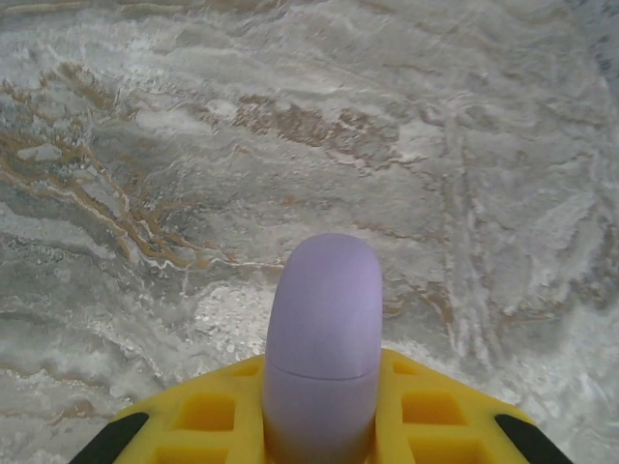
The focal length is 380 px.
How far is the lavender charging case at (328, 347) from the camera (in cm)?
6.7
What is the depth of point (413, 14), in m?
0.33
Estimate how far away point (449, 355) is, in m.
0.24
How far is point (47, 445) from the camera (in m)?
0.15
